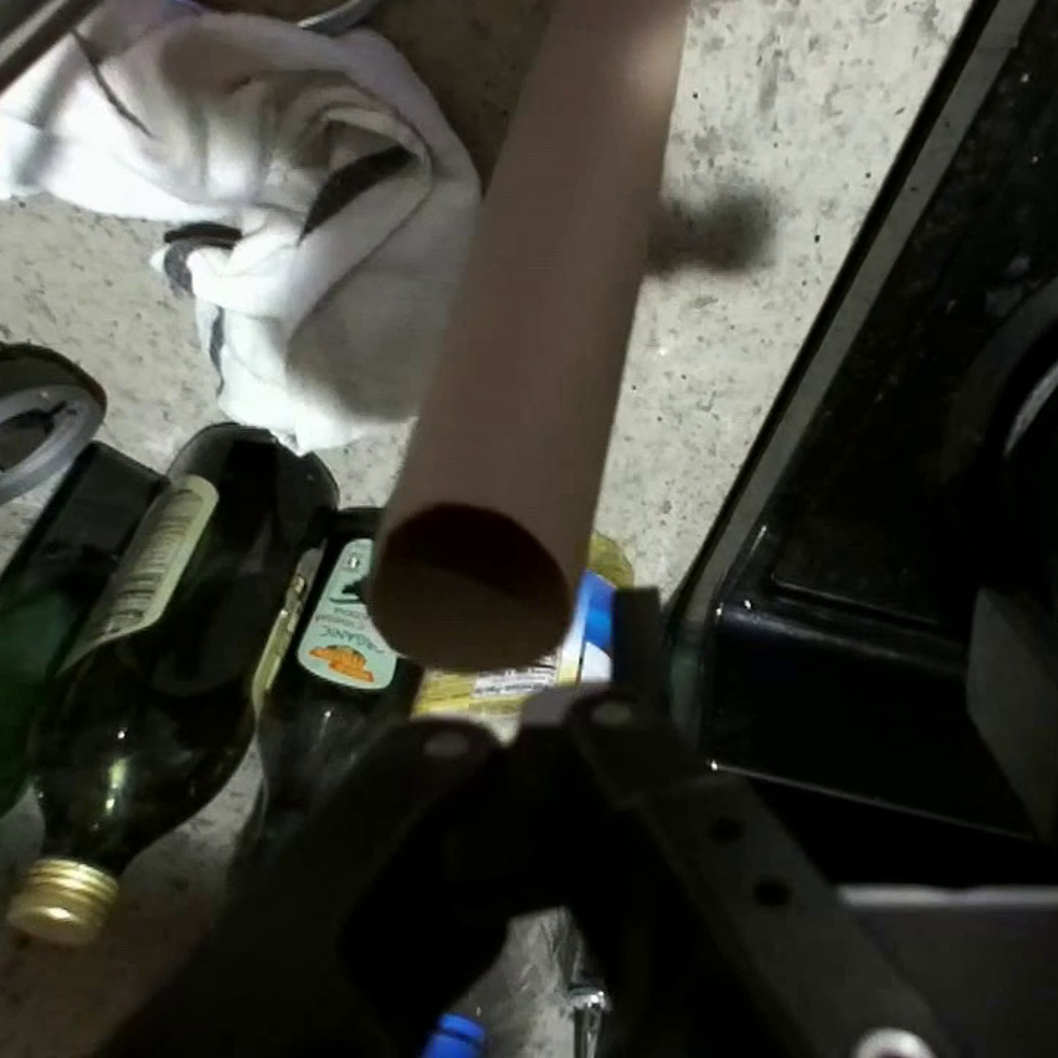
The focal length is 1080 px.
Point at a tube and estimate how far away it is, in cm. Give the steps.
Location: (551, 310)
Edge pixels: (455, 309), (626, 348)
Span in the image = √((626 − 455)² + (348 − 309)²) = 175 px
Physical span ≈ 3.7 cm
Depth = focal length × physical span ÷ span in the image = 1080 × 3.7 ÷ 175 = 22.8 cm
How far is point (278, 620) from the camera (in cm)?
51.3
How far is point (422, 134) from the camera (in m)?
0.396
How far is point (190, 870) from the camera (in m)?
0.513
